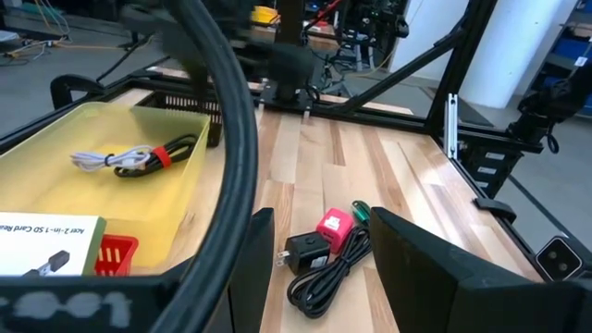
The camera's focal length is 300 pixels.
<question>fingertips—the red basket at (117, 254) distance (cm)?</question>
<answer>22.1 cm</answer>
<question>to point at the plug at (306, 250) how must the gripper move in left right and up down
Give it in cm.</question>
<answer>left 0.2 cm and down 12.8 cm</answer>
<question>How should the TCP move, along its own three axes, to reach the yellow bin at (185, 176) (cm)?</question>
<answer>left 14.0 cm, down 6.9 cm and forward 22.2 cm</answer>
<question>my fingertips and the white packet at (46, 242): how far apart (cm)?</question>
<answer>23.6 cm</answer>
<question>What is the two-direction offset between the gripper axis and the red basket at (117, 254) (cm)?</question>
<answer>left 16.3 cm and down 9.7 cm</answer>
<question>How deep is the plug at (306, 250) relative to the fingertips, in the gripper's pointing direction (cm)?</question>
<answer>16.5 cm</answer>
